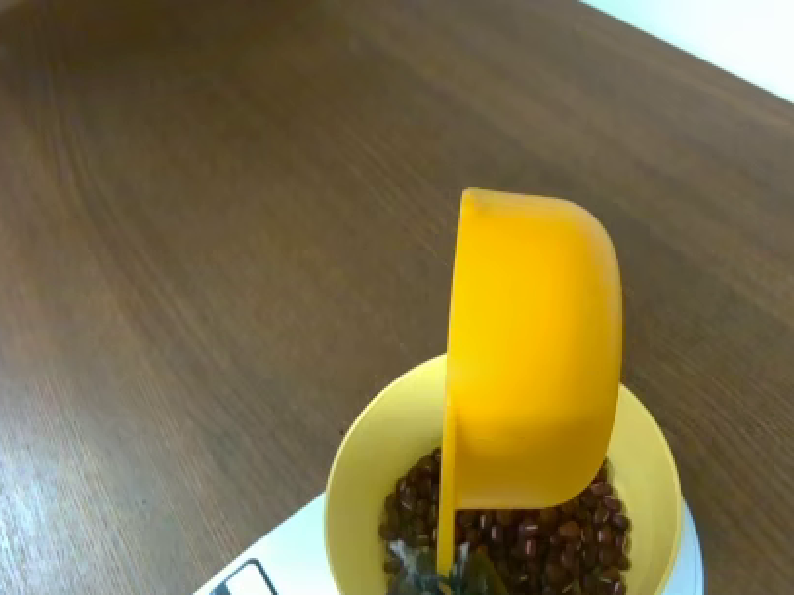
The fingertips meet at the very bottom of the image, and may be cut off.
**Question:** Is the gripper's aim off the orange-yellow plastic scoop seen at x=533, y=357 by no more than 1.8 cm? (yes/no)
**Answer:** no

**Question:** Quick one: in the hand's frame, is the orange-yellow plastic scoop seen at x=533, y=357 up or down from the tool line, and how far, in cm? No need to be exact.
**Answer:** up 3 cm

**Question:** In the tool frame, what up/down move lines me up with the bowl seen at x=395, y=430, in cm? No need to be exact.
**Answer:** down 6 cm

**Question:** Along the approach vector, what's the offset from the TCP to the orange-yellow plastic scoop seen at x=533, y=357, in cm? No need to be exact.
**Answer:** around 2 cm

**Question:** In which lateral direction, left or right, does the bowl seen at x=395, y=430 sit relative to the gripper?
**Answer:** left

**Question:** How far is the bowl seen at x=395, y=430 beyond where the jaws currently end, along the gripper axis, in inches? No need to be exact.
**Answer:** around 6 in

